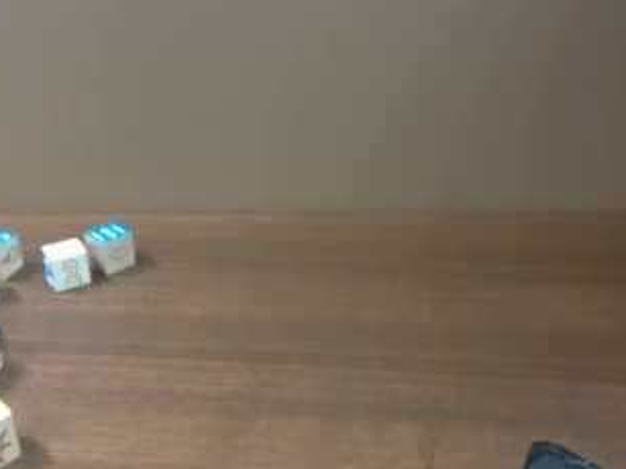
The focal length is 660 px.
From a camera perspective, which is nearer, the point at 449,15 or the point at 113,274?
the point at 113,274

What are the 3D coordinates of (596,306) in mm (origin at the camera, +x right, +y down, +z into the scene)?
(195, 51, 503)

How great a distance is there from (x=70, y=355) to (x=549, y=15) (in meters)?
0.467

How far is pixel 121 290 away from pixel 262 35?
25.1 centimetres

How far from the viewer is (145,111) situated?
23.52 inches

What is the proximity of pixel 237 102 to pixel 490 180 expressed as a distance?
0.799 ft

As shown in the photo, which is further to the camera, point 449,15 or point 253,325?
point 449,15

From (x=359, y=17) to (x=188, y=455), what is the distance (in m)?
0.390

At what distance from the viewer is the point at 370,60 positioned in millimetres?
589

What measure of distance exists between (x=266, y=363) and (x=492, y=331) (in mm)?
156

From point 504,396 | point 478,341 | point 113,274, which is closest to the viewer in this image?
point 504,396

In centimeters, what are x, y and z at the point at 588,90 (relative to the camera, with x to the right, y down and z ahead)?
(23.1, -12.3, 61.1)

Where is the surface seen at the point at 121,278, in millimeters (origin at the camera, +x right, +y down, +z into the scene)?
(-155, 35, 518)

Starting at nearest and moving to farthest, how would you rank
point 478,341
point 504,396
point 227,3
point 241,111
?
point 504,396
point 478,341
point 227,3
point 241,111

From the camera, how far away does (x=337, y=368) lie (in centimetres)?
42.2

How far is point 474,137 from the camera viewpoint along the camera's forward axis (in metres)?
0.625

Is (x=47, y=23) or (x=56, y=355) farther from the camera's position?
(x=47, y=23)

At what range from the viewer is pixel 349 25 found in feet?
1.885

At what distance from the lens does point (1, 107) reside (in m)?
0.588

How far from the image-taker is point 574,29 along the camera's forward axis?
0.587 metres

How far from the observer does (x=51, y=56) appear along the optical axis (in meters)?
0.570

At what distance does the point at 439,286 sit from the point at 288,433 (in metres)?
0.201

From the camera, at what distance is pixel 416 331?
18.31 inches
